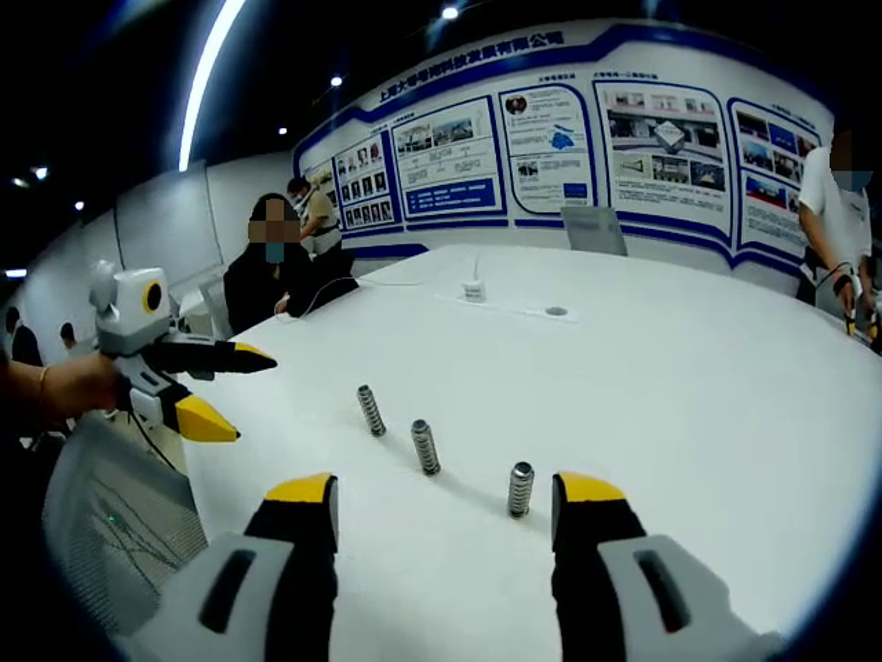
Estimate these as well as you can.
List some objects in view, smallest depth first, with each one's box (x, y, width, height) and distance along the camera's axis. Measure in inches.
1. metal spring: [507, 462, 28, 55]; 6.3 in
2. metal spring: [411, 419, 30, 57]; 8.4 in
3. metal spring: [357, 385, 29, 52]; 10.4 in
4. gray mesh chair: [198, 274, 36, 65]; 40.7 in
5. gray mesh chair: [561, 207, 66, 50]; 49.3 in
6. blue white display board: [499, 83, 96, 132]; 66.3 in
7. blue white display board: [393, 98, 113, 123]; 88.2 in
8. blue white display board: [334, 132, 63, 98]; 114.8 in

